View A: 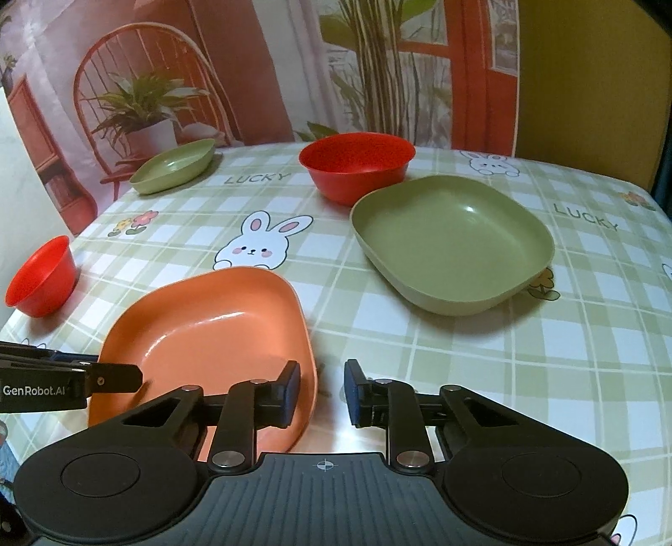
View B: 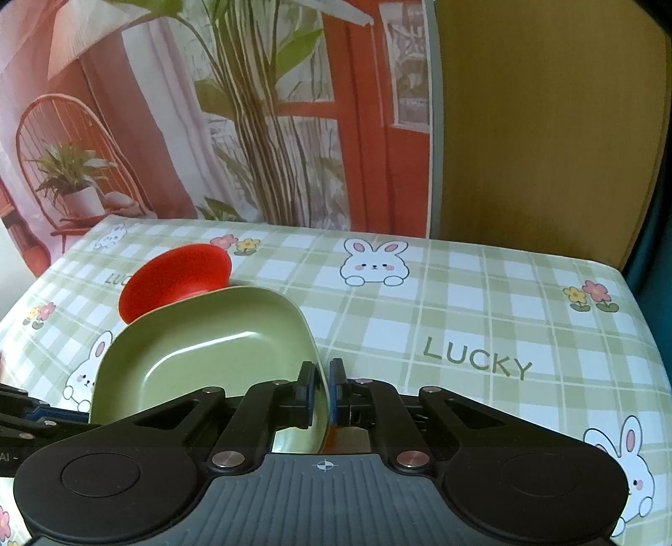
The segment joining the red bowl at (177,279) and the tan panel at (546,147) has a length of 0.433 m.
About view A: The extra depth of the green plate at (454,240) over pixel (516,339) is 0.069 m.
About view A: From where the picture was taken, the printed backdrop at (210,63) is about 0.415 m away.
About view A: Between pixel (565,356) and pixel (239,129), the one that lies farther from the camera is pixel (239,129).
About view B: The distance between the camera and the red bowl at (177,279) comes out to 0.307 m.
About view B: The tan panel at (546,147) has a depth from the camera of 0.256 m.
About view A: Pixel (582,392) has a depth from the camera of 0.135 m.
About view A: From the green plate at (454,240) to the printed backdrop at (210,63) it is 0.503 m.
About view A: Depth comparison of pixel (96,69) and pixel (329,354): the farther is pixel (96,69).
